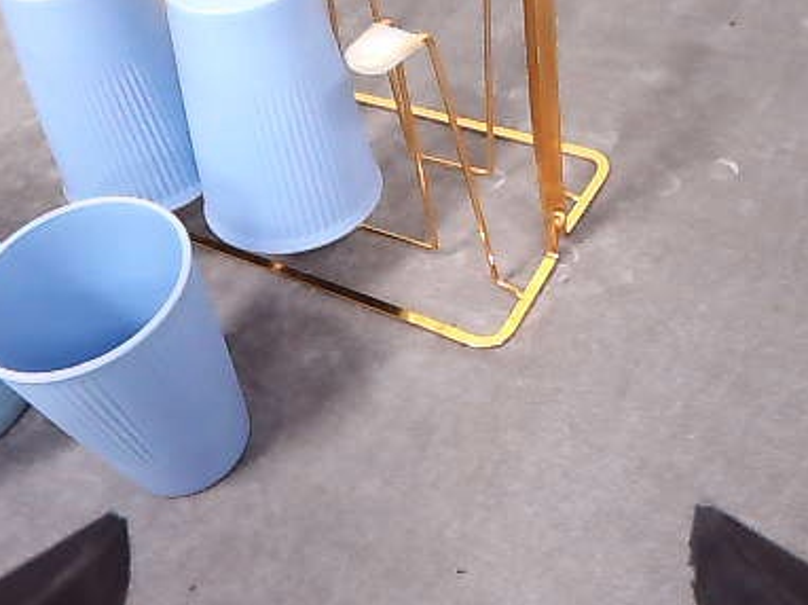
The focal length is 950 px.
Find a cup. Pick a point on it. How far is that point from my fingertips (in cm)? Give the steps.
Where the fingertips would meet: at (413, 543), depth ≈ 12.3 cm
Cup: at (85, 312), depth ≈ 37.4 cm
Forward = object depth - fingertip depth = 37.4 - 12.3 = 25.1 cm
Right of the fingertips ≈ -12.7 cm
Down from the fingertips ≈ -3.1 cm
Distance = sqrt(forward^2 + right^2 + down^2) = sqrt(25.1^2 + (-12.7)^2 + (-3.1)^2) = 28.3 cm
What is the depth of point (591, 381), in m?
0.39
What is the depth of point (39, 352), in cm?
35.7
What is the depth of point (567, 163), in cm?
47.0
